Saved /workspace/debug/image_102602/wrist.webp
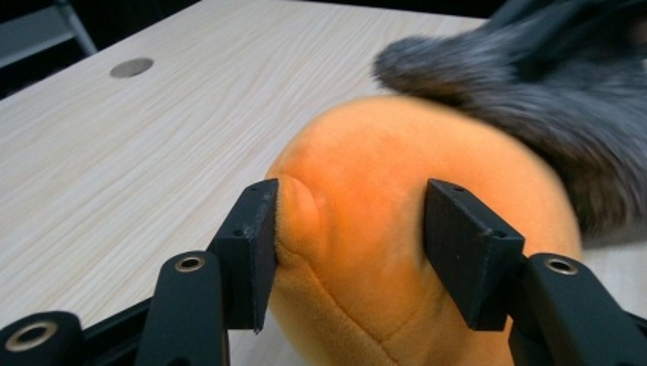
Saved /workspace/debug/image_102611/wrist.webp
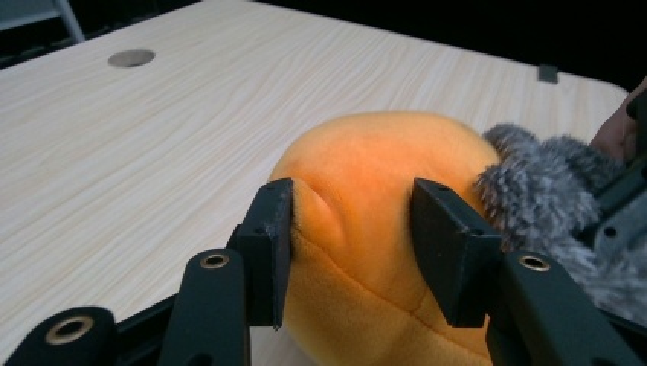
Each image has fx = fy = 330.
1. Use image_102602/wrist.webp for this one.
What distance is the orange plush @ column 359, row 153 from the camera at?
4.2 in
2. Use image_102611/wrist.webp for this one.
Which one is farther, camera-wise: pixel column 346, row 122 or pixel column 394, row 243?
pixel column 346, row 122
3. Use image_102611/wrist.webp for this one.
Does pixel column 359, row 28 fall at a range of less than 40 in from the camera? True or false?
true
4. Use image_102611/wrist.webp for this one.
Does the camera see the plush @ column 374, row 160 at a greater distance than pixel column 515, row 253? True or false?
true
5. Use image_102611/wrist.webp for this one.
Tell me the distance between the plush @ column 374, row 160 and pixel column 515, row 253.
1.8 in
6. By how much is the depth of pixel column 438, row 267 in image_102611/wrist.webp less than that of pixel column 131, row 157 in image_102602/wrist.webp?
7.6 in
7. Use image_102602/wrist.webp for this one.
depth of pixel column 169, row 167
10.3 in
